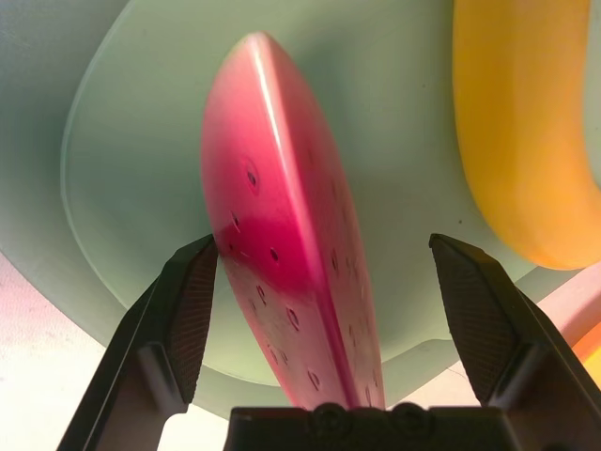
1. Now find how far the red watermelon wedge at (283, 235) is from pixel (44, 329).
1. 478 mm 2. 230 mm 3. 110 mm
3
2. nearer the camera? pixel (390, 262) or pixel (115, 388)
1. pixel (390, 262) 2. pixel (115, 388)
2
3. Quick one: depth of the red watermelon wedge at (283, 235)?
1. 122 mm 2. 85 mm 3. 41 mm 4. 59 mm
2
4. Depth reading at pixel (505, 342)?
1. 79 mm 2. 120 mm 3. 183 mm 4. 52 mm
1
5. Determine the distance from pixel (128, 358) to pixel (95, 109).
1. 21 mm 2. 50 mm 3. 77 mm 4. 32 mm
3
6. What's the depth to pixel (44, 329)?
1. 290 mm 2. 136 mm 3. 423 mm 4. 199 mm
2
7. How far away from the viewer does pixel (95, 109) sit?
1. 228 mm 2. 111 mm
2
